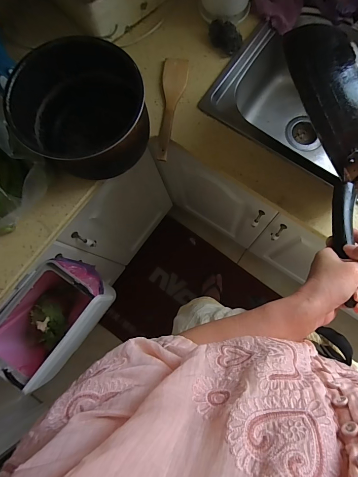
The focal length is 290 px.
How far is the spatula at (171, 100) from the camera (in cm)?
62.9
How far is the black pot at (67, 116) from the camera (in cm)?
55.3
